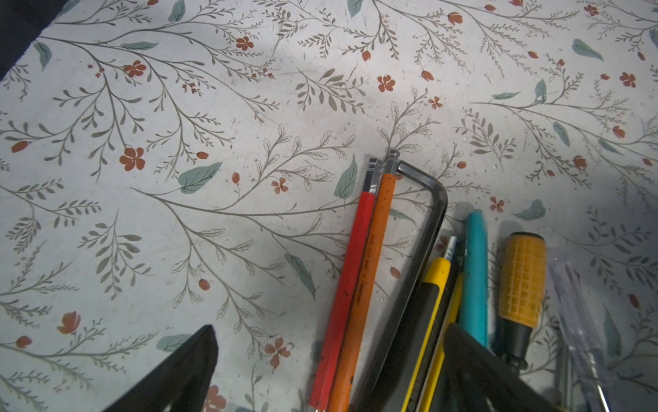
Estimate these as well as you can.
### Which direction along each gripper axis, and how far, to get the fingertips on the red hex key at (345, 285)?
The TCP reaches the red hex key at (345, 285) after a tool-frame translation of 0.5 inches right, 0.9 inches down and 2.1 inches forward.

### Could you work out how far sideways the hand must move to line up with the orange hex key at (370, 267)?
My estimate is 1.1 inches right.

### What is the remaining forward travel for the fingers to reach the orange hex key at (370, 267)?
Roughly 2.3 inches ahead of the tips.

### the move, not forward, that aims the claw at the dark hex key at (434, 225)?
Just 3.1 inches right and 0.0 inches up.

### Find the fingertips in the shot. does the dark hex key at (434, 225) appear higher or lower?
The dark hex key at (434, 225) is higher in the shot.

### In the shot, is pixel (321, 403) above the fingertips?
No.

